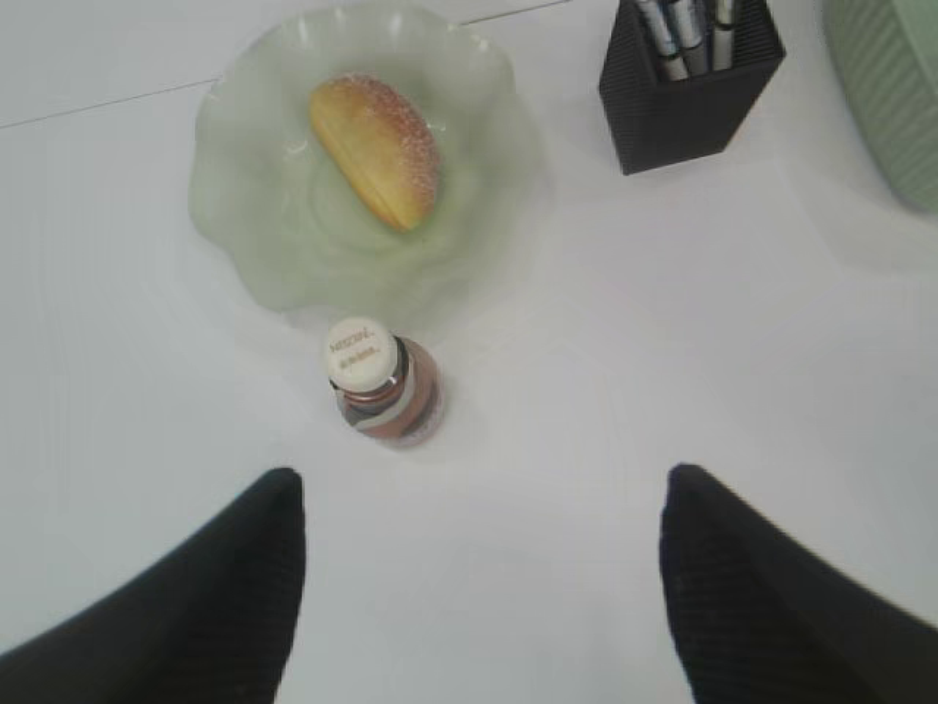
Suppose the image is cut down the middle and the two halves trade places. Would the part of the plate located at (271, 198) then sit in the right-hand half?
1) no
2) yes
2
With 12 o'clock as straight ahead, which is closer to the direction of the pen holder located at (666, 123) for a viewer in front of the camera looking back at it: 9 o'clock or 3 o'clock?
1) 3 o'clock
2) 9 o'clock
2
